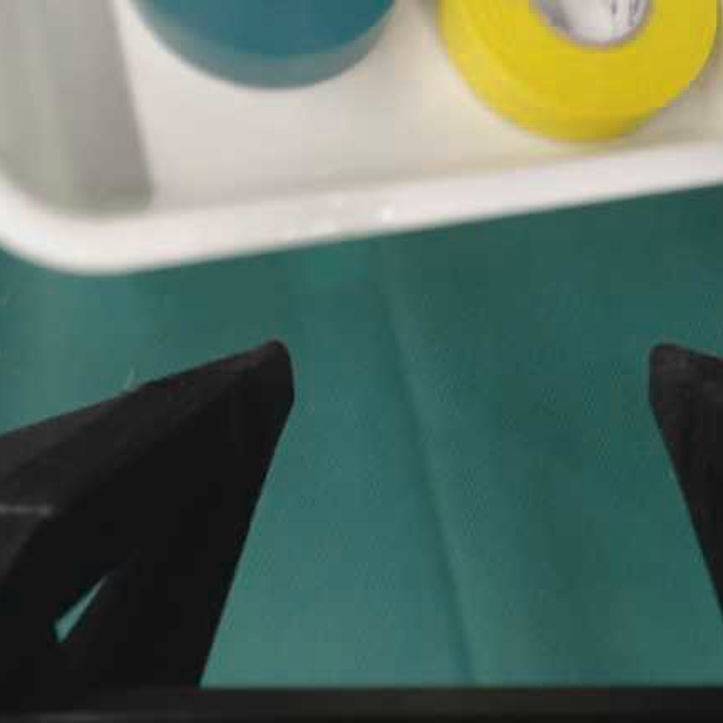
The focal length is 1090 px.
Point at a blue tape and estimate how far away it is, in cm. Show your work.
Location: (253, 37)
Opposite edges: (139, 3), (392, 3)
Span in pixels = 392 - 139 = 253 px
True span ~ 6.1 cm
Depth = focal length * true span / span in pixels = 1090 * 6.1 / 253 = 26.3 cm
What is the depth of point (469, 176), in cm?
24.6
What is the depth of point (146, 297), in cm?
26.1
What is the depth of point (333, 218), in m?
0.235
